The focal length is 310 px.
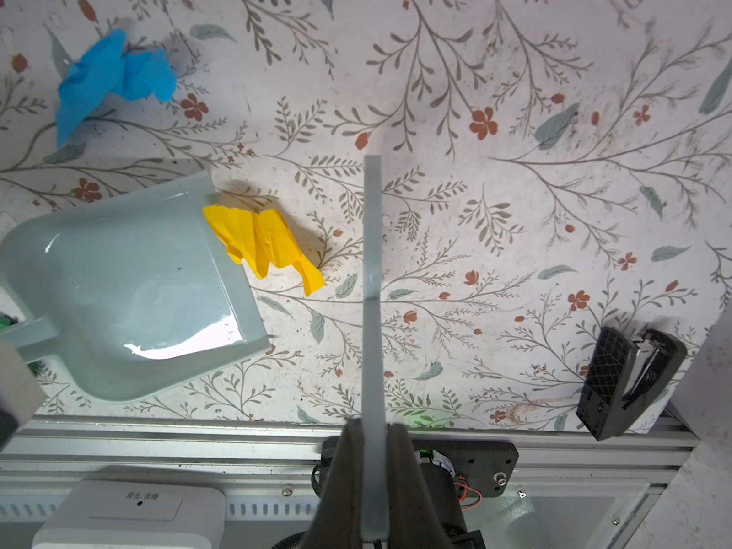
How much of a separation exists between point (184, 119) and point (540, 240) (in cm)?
25.5

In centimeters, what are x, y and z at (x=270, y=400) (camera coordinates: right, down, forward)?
(-8.4, 10.4, 27.8)

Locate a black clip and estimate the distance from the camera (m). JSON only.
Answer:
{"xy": [624, 380], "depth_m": 0.250}

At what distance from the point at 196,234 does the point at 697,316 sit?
16.62 inches

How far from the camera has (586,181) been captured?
0.214 m

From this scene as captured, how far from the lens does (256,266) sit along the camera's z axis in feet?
0.697

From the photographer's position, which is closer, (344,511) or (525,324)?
(344,511)

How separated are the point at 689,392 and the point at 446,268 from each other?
14.01 inches

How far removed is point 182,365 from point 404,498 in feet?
0.760

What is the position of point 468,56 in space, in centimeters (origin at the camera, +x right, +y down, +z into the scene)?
(6.2, -12.4, 18.1)

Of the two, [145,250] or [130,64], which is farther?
[145,250]

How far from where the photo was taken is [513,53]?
18.1 centimetres

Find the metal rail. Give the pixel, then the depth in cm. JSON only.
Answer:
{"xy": [558, 442], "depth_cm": 32.0}

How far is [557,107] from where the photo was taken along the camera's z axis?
194 millimetres

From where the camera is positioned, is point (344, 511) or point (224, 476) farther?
point (224, 476)

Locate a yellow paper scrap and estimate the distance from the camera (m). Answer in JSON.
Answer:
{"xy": [263, 243], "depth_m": 0.214}

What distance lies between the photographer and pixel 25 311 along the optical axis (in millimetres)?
183

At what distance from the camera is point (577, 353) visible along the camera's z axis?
275mm

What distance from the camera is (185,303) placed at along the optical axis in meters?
0.231

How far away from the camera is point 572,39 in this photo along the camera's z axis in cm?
17.9

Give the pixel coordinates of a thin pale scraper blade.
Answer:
[373, 285]
